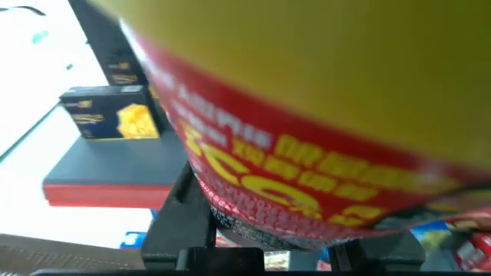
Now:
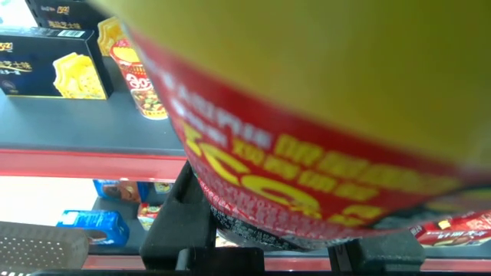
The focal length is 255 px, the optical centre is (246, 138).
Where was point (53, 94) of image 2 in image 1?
[117, 136]
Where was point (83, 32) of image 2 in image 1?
[141, 87]
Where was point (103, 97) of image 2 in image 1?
[156, 137]
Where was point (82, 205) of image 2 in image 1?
[140, 228]
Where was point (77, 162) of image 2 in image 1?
[137, 193]
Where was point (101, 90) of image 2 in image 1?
[155, 131]
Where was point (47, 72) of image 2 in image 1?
[113, 120]
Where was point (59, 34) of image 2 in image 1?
[123, 90]
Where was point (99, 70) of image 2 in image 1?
[153, 115]
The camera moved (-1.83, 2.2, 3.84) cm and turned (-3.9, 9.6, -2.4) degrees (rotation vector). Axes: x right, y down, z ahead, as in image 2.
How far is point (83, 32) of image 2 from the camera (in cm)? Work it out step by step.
Match in image 1: (141, 87)
Lens distortion: small
With the camera's turn undone = (141, 87) rotated by (3.9, -9.6, 2.4) degrees = (87, 57)
Parallax in y = 57 − 32 = 25 px
Pixels from centre = 57 − 138 = -81 px
Depth = (focal length × move down − pixels from centre × move ahead) ÷ parallax = (255 × 2.2 − (-81) × 3.84) ÷ 25 = (561 − (-311.04)) ÷ 25 = 872.04 ÷ 25 = 34.9 cm
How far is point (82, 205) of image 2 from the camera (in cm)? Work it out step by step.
Match in image 1: (140, 228)
Lens distortion: small
With the camera's turn undone = (140, 228) rotated by (3.9, -9.6, 2.4) degrees = (85, 210)
Parallax in y = 210 − 205 = 5 px, too small to triangulate
Depth by eye ≈ 67.2 cm
